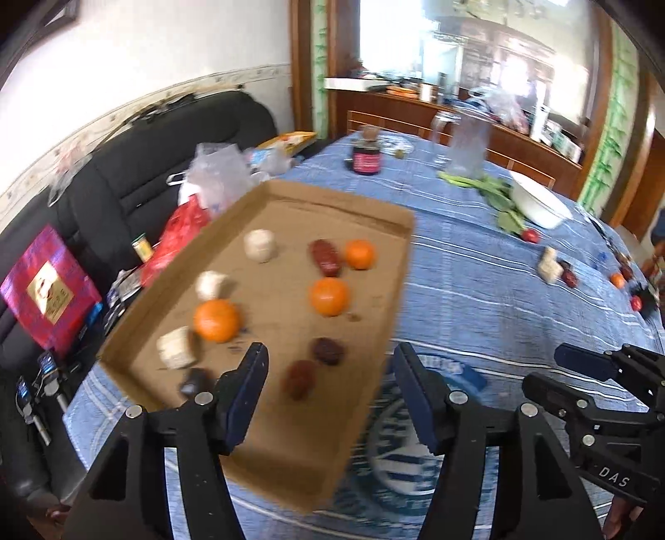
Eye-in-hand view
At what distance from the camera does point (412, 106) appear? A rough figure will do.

33 inches

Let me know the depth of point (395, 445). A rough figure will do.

6 inches

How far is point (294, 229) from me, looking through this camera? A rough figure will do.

12 inches

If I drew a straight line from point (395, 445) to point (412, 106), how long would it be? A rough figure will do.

44 inches

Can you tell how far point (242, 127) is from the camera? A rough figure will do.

39 inches

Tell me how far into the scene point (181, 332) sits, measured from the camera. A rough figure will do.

7 inches

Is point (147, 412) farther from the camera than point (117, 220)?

No

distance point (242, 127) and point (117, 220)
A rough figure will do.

28 inches

